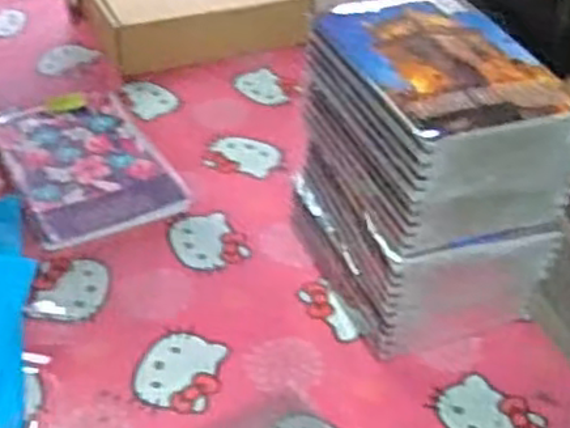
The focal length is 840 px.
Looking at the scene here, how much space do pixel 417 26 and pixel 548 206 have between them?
0.183m

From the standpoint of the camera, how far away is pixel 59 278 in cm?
77.3

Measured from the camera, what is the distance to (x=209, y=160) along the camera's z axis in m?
0.933

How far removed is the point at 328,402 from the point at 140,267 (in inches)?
8.89

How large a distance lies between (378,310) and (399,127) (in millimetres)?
177

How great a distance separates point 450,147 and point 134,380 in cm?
32.0

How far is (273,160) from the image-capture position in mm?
940

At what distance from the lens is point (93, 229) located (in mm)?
823

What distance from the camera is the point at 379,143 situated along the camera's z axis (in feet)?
2.132

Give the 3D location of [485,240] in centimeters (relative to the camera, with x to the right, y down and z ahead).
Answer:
(16.2, 2.1, 68.4)

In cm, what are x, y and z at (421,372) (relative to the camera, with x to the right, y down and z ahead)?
(11.8, 13.6, 73.0)

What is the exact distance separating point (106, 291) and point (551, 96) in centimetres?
42.1

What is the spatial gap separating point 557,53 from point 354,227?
2.615 feet

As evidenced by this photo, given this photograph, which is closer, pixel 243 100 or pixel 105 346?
pixel 105 346

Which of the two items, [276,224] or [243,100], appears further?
[243,100]

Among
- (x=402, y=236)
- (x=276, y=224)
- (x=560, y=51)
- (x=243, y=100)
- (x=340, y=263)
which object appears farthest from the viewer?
(x=560, y=51)

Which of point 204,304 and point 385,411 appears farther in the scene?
point 204,304

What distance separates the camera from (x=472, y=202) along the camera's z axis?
2.132ft

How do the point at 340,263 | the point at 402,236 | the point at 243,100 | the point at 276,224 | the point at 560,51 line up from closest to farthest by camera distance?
the point at 402,236, the point at 340,263, the point at 276,224, the point at 243,100, the point at 560,51

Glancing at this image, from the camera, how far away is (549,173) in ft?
2.160

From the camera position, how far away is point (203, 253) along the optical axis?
32.15 inches

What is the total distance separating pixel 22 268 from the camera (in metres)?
0.774

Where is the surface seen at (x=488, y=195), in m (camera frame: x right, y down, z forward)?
(0.157, -0.014, 0.651)
